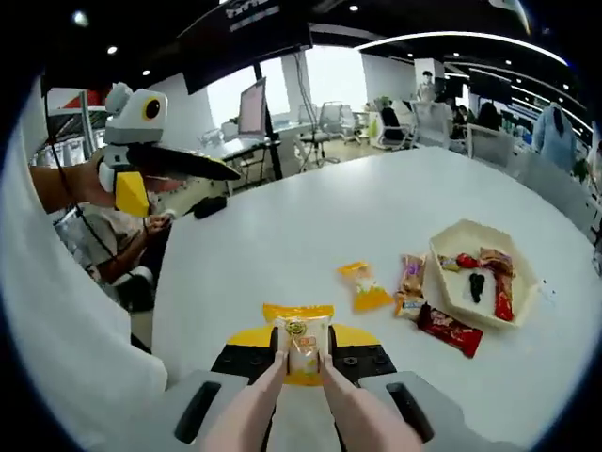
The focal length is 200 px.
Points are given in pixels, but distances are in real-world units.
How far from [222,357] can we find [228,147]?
859 mm

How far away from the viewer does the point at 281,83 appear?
142.54 inches

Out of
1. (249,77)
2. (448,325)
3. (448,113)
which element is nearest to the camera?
(448,325)

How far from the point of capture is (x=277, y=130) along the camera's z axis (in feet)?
6.176

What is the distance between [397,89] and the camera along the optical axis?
4.328 meters

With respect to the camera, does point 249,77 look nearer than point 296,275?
No

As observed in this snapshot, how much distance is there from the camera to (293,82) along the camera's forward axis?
368.7 centimetres

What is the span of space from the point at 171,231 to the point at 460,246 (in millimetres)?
654

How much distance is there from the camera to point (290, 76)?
3589mm

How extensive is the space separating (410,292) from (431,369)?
101 millimetres

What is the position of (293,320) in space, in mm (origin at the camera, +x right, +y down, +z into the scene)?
(-7, 60, 128)

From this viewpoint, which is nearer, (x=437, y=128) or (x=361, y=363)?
(x=361, y=363)

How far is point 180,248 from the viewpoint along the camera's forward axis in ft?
1.255

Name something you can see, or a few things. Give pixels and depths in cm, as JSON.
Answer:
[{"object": "cream hexagonal container", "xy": [442, 247], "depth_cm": 25.4}, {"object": "yellow snack packet", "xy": [299, 318], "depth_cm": 13.0}]

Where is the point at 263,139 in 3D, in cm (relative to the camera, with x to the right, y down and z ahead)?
(-14.6, -33.6, 64.9)

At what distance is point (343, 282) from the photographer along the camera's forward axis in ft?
0.849

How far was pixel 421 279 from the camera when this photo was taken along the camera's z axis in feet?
0.719

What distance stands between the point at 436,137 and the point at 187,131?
14.135 feet
